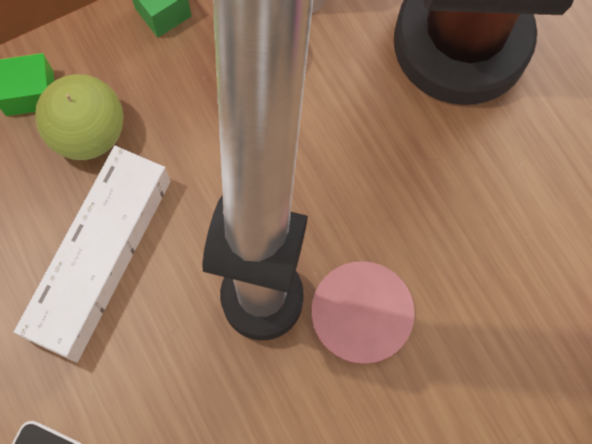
Q1. I'm wondering how far the block at <23, 82> is from the coaster at <363, 312>. A rough figure will do.
A1. ~36 centimetres

Q2. distance from camera to the box at <93, 254>? A rough figure will do.
A2. ~72 centimetres

Q3. How far does the block at <23, 82> lie from the point of view of this shot? A rough figure will do.
A3. ~77 centimetres

Q4. Estimate the distance from the camera to the coaster at <363, 312>. A rough figure will do.
A4. ~74 centimetres

Q5. Tell me the distance from the viewpoint to pixel <499, 81>. A rough figure will do.
A5. ~77 centimetres

